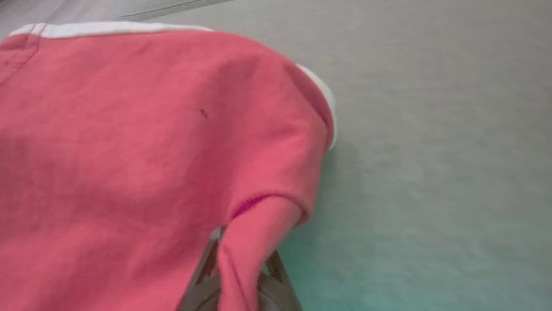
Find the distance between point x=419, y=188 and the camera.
roughly 12.2 cm

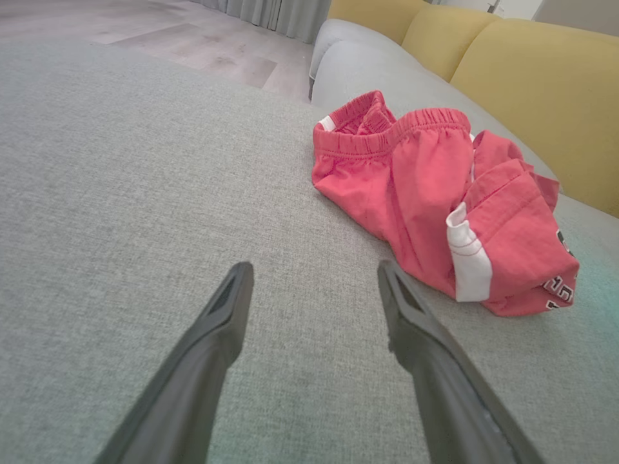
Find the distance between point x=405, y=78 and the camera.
roughly 87.9 cm

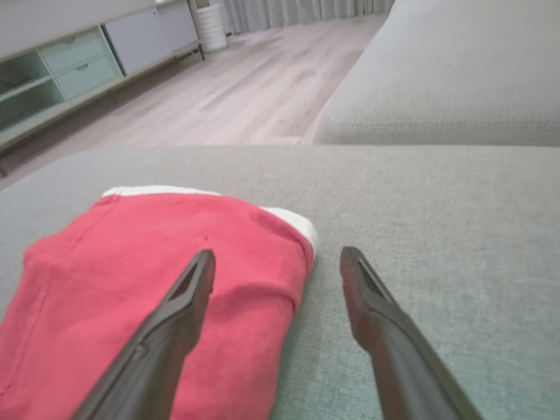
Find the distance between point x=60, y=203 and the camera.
roughly 34.1 cm

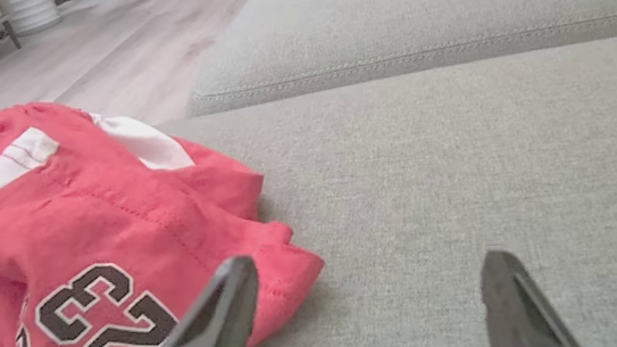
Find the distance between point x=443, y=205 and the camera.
roughly 23.5 cm

